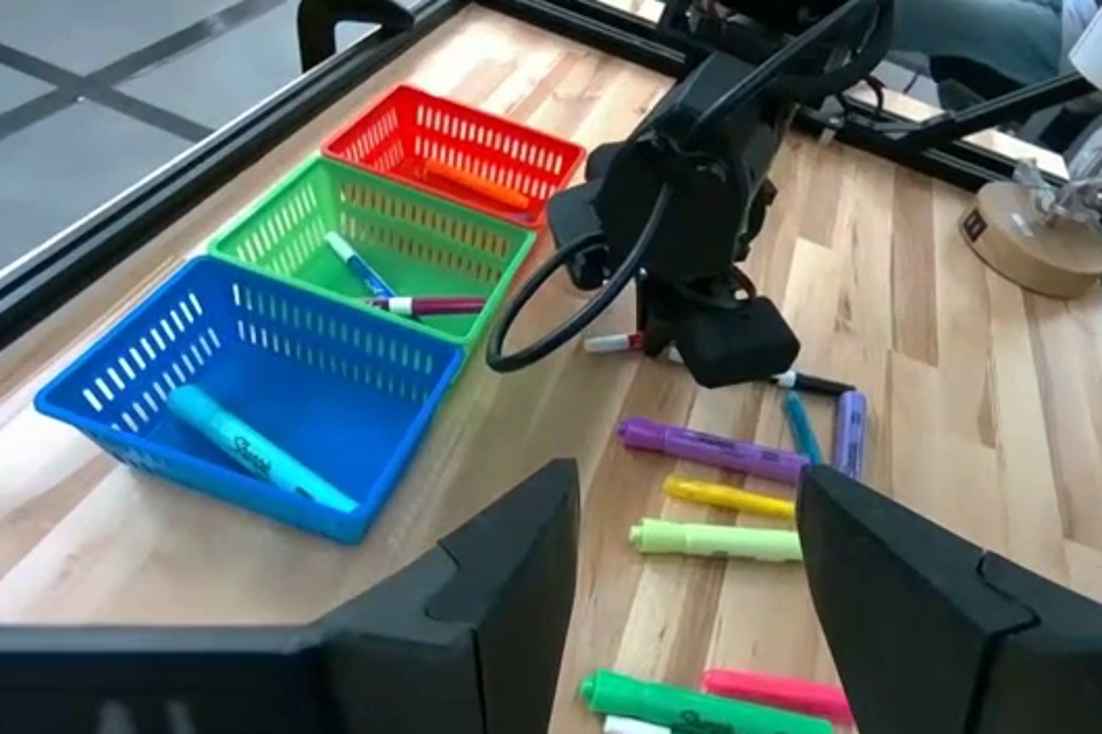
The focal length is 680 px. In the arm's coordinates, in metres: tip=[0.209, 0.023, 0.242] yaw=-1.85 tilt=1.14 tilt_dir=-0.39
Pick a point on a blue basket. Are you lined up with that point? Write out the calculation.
Blue basket: pixel (244, 396)
Going straight down, the gripper lands: below the image
Error right in the image ≈ -0.183 m
Error up in the image ≈ 0.191 m
Image right, in the arm's axes = (cos(yaw), sin(yaw)) = (cos(-1.85), sin(-1.85)) = (-0.276, -0.961)
Image up, in the arm's axes = (-sin(yaw), cos(yaw)) = (0.961, -0.276)
Move = error right × image right + error up × image up = -0.183 × (-0.276, -0.961) + 0.191 × (0.961, -0.276) = (0.234, 0.123) m
New position = tip + move = (0.209, 0.023) + (0.234, 0.123) = (0.443, 0.146) m
Length of the move = √(0.234² + 0.123²) = 0.264 m
Lined up (within 0.02 m)? 0.264 ≥ 0.02, so no
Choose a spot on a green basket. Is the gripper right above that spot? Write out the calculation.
Green basket: pixel (387, 238)
Going straight down, the gripper lands: below the image
Error right in the image ≈ -0.139 m
Error up in the image ≈ 0.326 m
Image right, in the arm's axes = (cos(yaw), sin(yaw)) = (cos(-1.85), sin(-1.85)) = (-0.276, -0.961)
Image up, in the arm's axes = (-sin(yaw), cos(yaw)) = (0.961, -0.276)
Move = error right × image right + error up × image up = -0.139 × (-0.276, -0.961) + 0.326 × (0.961, -0.276) = (0.352, 0.044) m
New position = tip + move = (0.209, 0.023) + (0.352, 0.044) = (0.561, 0.067) m
Length of the move = √(0.352² + 0.044²) = 0.355 m
Lined up (within 0.02 m)? 0.355 ≥ 0.02, so no
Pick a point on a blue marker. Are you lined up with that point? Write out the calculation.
Blue marker: pixel (263, 450)
Going straight down, the gripper lands: below the image
Error right in the image ≈ -0.154 m
Error up in the image ≈ 0.146 m
Image right, in the arm's axes = (cos(yaw), sin(yaw)) = (cos(-1.85), sin(-1.85)) = (-0.276, -0.961)
Image up, in the arm's axes = (-sin(yaw), cos(yaw)) = (0.961, -0.276)
Move = error right × image right + error up × image up = -0.154 × (-0.276, -0.961) + 0.146 × (0.961, -0.276) = (0.183, 0.108) m
New position = tip + move = (0.209, 0.023) + (0.183, 0.108) = (0.392, 0.131) m
Length of the move = √(0.183² + 0.108²) = 0.212 m
Lined up (within 0.02 m)? 0.212 ≥ 0.02, so no
